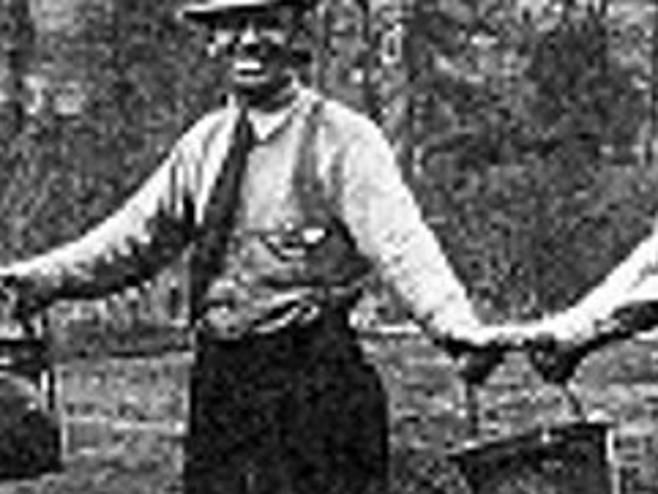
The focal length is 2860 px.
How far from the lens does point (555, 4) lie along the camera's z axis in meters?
22.6

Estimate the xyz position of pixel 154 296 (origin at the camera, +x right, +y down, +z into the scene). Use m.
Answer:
(-0.95, 0.27, 15.67)

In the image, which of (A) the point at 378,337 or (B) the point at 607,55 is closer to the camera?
(A) the point at 378,337

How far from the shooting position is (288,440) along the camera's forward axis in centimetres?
490

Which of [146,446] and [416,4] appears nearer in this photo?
[146,446]

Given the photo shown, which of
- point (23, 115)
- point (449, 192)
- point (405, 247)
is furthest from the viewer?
point (23, 115)

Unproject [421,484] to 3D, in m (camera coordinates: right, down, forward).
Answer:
(0.33, 0.85, 10.26)

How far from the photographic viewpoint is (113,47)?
19.4m

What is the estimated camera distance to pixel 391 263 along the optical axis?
4.90 meters

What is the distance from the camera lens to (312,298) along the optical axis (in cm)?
487

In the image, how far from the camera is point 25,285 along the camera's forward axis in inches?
204

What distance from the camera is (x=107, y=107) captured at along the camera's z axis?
17192 mm

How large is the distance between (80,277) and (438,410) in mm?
7745

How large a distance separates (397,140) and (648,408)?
14.6ft

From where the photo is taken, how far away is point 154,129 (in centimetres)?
1690

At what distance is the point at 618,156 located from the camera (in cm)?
1595

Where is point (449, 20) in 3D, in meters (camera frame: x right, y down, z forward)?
(0.74, -1.40, 17.69)

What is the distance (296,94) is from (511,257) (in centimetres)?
680

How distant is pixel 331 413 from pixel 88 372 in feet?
29.3

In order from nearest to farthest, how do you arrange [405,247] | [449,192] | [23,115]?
[405,247], [449,192], [23,115]

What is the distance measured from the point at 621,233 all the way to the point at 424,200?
6.12ft

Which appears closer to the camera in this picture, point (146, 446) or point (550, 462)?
point (550, 462)

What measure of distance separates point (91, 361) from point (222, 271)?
9207mm
